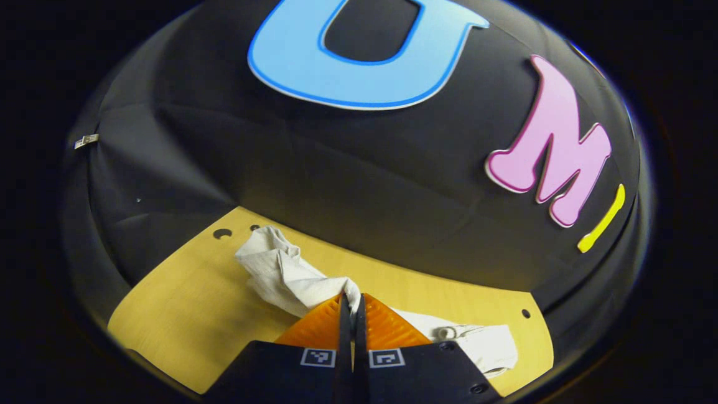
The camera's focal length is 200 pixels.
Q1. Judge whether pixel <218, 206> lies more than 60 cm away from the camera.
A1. No

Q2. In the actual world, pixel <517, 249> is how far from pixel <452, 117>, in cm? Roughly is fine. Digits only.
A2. 38

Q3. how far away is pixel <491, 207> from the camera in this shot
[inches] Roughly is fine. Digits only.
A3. 12

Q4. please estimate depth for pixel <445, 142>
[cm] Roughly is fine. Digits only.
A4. 25

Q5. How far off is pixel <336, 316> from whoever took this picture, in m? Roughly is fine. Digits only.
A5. 0.10

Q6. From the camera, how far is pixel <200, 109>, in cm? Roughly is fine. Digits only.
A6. 25

